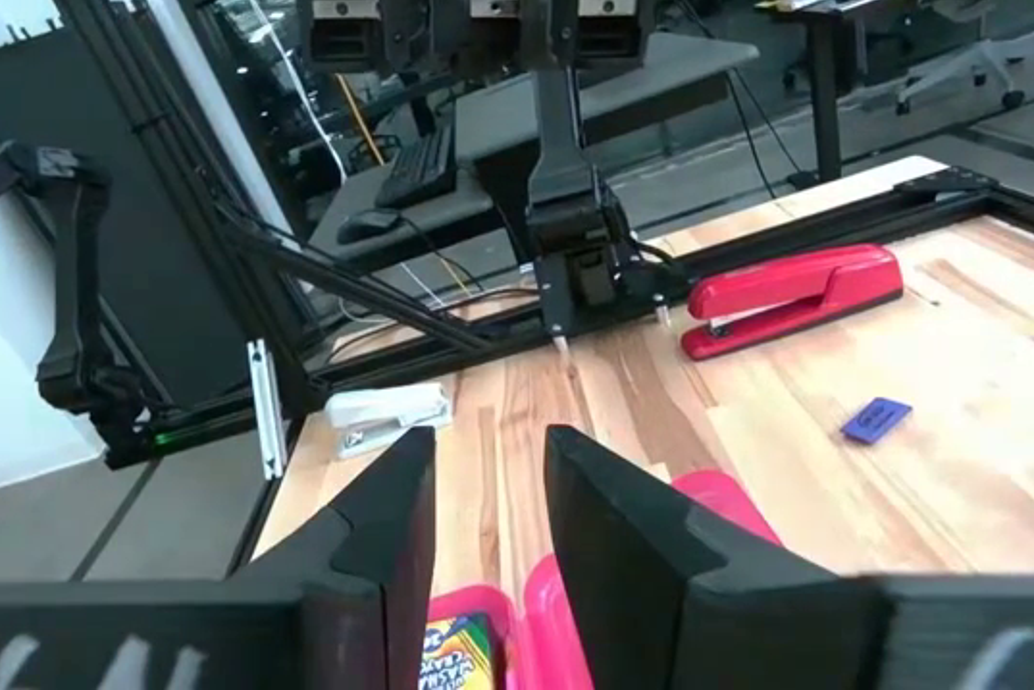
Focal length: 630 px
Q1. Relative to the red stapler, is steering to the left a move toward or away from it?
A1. away from

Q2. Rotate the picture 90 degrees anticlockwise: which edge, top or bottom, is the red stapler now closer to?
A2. top

